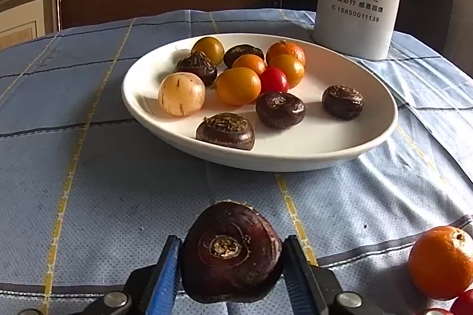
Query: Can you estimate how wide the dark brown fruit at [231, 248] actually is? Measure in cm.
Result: Just about 3.9 cm.
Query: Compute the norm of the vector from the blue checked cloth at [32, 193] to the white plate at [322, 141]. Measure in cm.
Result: Somewhere around 23.7 cm.
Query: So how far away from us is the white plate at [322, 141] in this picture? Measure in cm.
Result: 23.8 cm.
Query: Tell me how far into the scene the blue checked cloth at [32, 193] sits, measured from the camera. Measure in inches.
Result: The camera is 7.5 in from the blue checked cloth at [32, 193].
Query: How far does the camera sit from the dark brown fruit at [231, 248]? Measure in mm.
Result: Close to 111 mm.
